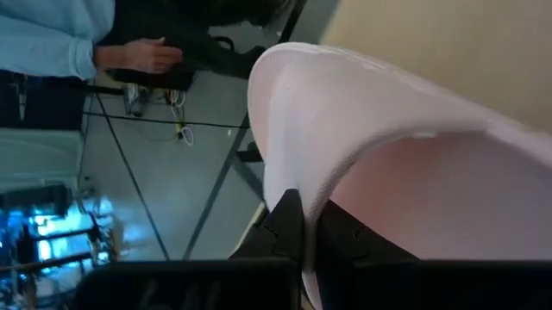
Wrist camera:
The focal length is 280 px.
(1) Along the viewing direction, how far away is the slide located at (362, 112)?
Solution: 92 mm.
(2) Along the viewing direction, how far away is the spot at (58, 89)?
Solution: 2260 mm.
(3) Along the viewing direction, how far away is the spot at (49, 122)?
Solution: 3538 mm.
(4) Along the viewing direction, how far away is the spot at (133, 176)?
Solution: 2955 mm.
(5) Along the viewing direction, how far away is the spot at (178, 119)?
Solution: 2272 mm.
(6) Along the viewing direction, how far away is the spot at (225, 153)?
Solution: 1870 mm.
